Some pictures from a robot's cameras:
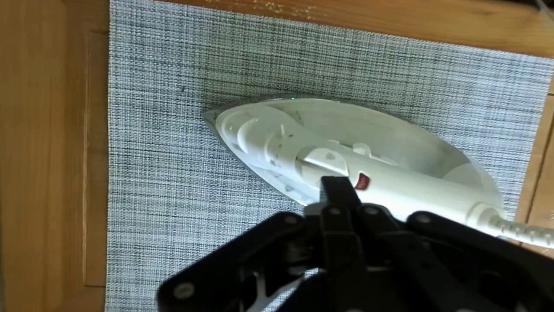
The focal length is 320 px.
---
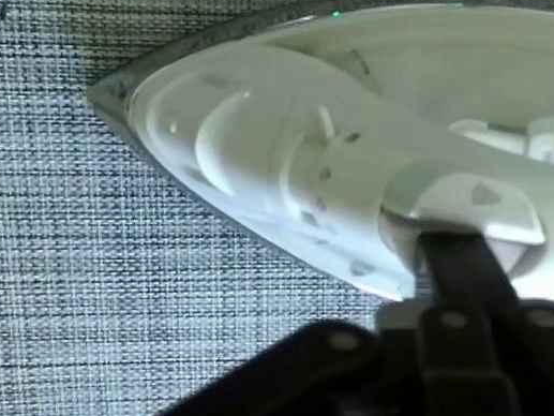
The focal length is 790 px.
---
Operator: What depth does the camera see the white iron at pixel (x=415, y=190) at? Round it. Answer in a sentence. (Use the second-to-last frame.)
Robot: The depth is 21 cm.
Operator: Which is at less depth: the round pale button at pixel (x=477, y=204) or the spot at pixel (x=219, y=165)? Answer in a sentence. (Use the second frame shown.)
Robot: The round pale button at pixel (x=477, y=204) is nearer.
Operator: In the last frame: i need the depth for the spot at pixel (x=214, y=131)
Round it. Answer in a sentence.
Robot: The camera is 21 cm from the spot at pixel (x=214, y=131).
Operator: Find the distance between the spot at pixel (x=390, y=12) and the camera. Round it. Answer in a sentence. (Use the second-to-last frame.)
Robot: I'd estimate 30 cm.
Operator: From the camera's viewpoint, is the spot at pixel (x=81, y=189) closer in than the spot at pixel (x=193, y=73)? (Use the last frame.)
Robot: no
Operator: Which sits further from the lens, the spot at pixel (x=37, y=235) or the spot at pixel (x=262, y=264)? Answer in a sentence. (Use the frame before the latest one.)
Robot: It would be the spot at pixel (x=37, y=235).
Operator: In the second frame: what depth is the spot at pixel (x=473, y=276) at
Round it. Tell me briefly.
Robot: Looks like 14 cm.
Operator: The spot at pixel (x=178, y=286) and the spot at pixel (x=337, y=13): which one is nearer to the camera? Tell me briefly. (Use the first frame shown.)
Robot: The spot at pixel (x=178, y=286), I think.
